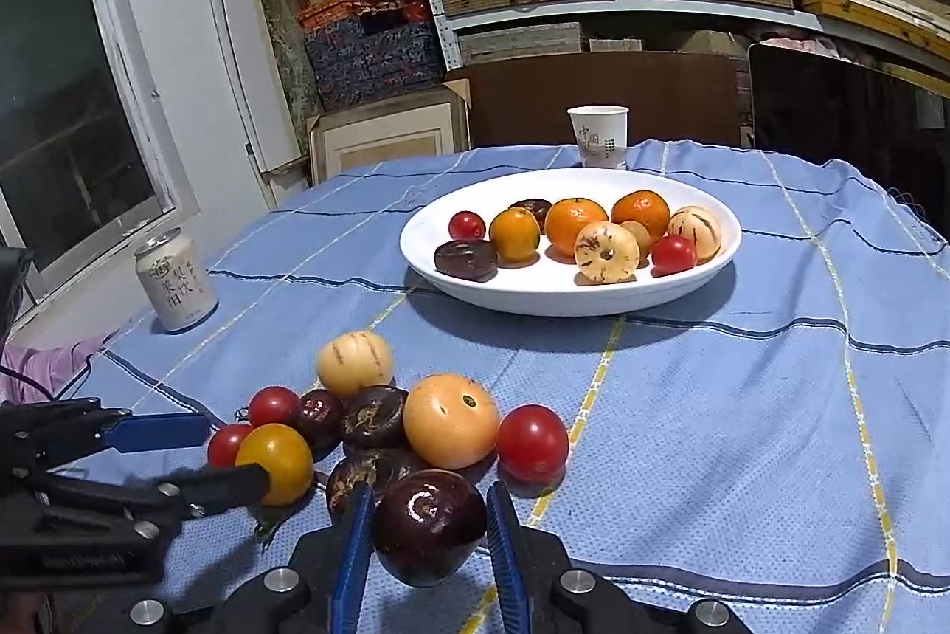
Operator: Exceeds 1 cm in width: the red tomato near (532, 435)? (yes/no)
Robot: yes
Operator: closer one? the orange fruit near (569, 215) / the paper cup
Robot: The orange fruit, I think.
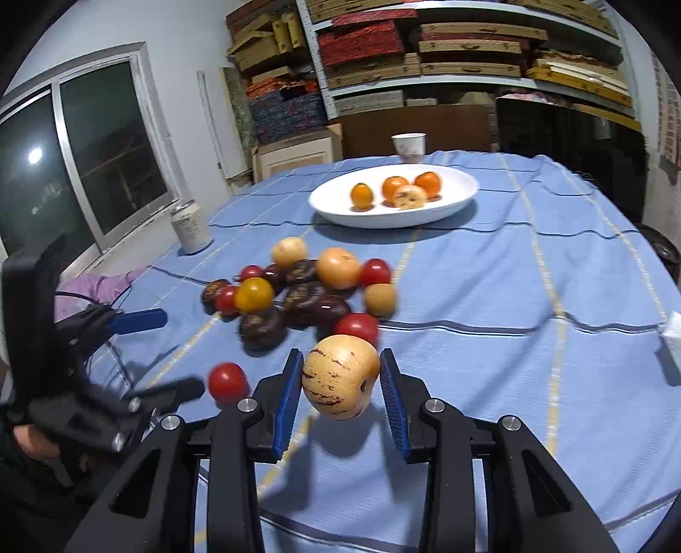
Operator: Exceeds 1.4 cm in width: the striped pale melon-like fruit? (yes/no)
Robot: yes
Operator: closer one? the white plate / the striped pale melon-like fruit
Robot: The striped pale melon-like fruit, I think.
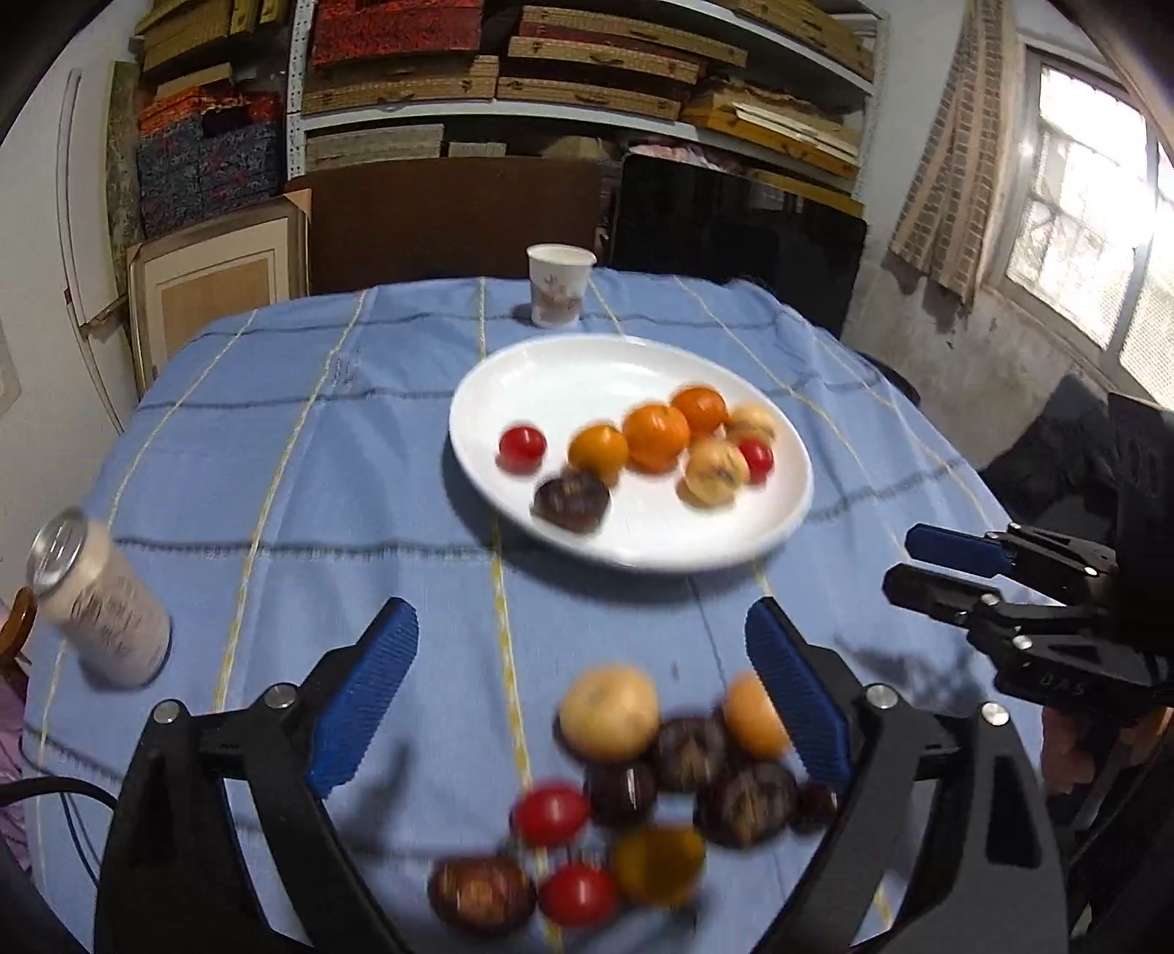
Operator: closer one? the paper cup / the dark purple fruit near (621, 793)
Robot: The dark purple fruit, I think.
